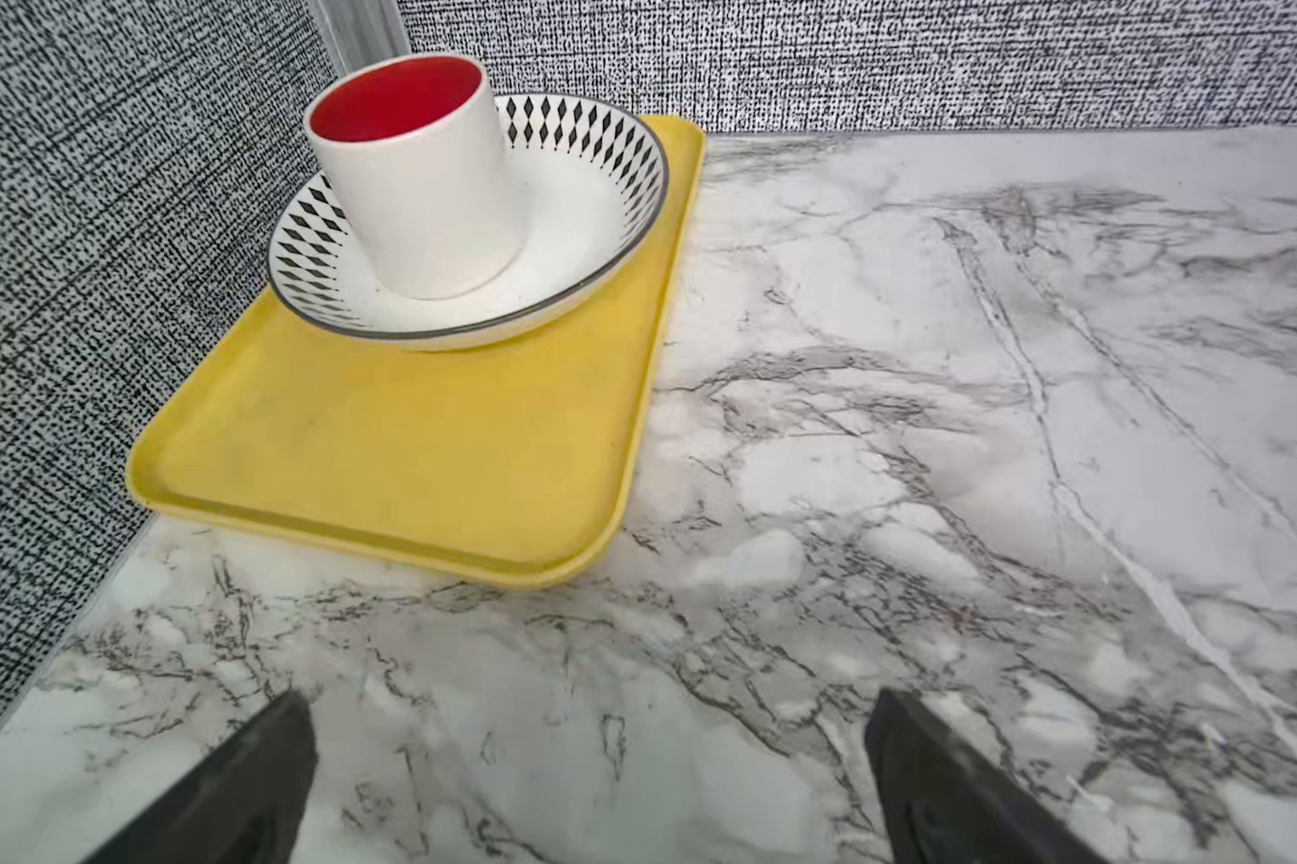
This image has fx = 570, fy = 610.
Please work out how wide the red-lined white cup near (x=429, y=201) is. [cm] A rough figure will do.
8 cm.
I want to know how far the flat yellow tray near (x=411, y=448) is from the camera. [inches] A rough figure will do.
9 in.
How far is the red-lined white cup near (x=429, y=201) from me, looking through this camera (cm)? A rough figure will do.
24 cm.
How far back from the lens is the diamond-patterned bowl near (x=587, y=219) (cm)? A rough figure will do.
31 cm.
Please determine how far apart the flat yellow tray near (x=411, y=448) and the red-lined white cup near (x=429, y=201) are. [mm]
98 mm.
